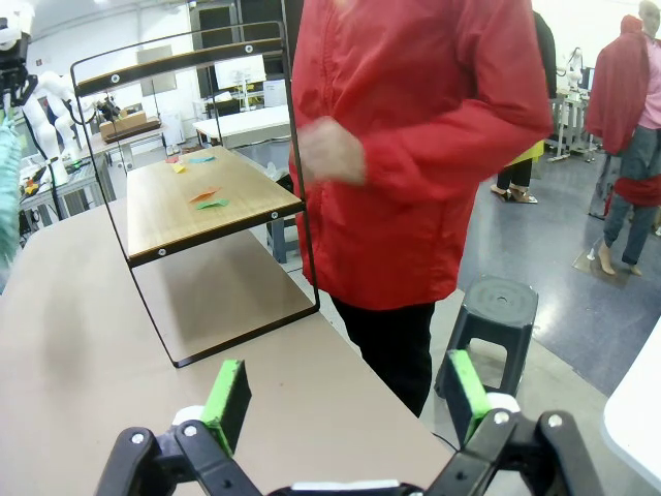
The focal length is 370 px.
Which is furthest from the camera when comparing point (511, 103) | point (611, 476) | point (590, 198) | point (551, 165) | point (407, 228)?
point (551, 165)

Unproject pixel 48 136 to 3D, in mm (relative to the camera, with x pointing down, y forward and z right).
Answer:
(-719, 1655, -1679)

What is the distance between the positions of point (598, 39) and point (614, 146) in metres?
3.57

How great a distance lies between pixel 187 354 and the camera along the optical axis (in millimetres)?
447

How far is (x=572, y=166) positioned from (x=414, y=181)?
4.15 metres

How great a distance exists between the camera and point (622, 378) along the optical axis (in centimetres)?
115.5

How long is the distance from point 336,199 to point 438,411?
3.147 ft

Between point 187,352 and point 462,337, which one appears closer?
point 187,352

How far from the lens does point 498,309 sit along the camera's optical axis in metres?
1.14

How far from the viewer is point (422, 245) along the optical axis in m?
0.59

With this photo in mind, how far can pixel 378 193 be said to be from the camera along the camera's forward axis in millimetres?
554

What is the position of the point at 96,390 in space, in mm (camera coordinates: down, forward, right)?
(169, 390, -303)

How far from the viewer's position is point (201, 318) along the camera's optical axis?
508 millimetres

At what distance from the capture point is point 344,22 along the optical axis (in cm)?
49.1

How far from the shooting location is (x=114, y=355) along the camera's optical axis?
1.463 feet

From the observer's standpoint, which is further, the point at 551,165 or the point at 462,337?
the point at 551,165

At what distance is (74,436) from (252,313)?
0.30m
